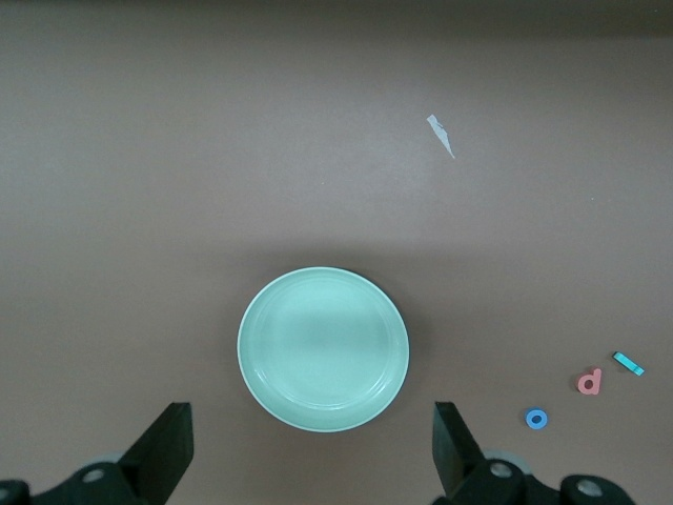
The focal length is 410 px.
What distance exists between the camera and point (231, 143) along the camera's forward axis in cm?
46.8

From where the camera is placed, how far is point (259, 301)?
0.472m

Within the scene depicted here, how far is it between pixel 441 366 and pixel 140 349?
37.2cm

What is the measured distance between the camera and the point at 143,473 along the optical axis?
114mm

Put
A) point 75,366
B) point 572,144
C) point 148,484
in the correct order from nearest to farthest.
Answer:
1. point 148,484
2. point 572,144
3. point 75,366

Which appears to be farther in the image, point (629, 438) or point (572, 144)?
point (629, 438)

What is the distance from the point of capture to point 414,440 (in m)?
0.501

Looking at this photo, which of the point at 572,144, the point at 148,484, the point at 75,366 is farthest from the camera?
the point at 75,366

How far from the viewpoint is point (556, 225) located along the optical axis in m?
0.458

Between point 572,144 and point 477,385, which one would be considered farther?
point 477,385

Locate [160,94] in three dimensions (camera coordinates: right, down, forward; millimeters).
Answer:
(-206, -187, 465)

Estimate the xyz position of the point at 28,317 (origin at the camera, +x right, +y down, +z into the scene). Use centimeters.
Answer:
(-39.3, 7.6, 51.0)

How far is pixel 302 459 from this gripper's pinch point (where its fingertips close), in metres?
0.401

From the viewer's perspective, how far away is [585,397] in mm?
481

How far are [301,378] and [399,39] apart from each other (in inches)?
15.93

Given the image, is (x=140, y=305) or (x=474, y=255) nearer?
(x=474, y=255)

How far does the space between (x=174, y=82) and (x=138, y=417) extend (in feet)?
1.362

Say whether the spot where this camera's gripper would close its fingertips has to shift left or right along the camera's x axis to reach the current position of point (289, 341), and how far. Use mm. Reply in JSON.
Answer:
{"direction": "left", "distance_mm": 50}

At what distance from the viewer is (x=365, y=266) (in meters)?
0.478

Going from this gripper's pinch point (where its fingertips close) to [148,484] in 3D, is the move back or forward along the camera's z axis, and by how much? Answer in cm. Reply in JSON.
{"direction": "back", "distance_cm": 4.8}

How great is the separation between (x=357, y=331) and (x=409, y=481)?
0.675ft

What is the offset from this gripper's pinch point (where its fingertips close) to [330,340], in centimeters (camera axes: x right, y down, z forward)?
(0.0, 3.7, 32.4)

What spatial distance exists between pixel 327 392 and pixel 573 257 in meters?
0.328

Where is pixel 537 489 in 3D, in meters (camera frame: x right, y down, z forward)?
(0.050, 0.059, 0.102)

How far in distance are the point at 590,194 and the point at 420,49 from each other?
24.8 cm

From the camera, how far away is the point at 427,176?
18.10 inches

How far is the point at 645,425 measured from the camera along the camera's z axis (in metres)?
0.481
